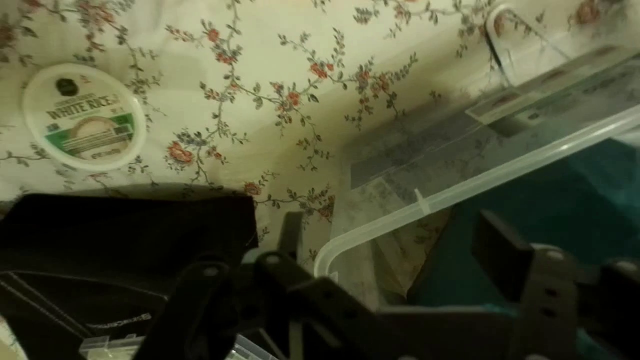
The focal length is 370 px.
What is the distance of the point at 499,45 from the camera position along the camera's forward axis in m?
0.49

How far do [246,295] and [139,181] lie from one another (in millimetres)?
497

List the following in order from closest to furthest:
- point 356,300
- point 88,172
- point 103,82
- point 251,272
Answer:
point 356,300 → point 251,272 → point 103,82 → point 88,172

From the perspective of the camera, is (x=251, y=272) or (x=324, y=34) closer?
(x=251, y=272)

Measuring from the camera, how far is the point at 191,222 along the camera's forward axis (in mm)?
499

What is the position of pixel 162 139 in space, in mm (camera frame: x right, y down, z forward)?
(-224, -60, 515)

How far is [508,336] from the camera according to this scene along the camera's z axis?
0.09 m

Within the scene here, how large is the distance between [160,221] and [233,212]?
9.8cm

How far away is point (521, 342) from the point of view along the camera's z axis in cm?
7.4

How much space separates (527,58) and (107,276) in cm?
59.6

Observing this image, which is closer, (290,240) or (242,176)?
(290,240)

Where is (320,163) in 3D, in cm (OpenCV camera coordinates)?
(-0.3, -2.9, 55.9)

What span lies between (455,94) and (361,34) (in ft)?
0.53

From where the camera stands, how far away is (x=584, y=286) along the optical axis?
4.41 inches

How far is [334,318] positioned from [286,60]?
0.45 metres

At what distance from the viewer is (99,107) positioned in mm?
473

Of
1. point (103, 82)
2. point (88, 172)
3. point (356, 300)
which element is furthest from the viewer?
point (88, 172)

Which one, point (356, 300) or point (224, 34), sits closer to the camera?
point (356, 300)

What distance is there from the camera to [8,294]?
488 mm

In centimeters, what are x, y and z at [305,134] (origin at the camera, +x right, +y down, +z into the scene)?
(-2.5, -6.9, 53.3)

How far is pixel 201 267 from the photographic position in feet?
0.36

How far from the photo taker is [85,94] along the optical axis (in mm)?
463

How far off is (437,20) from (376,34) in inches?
3.11
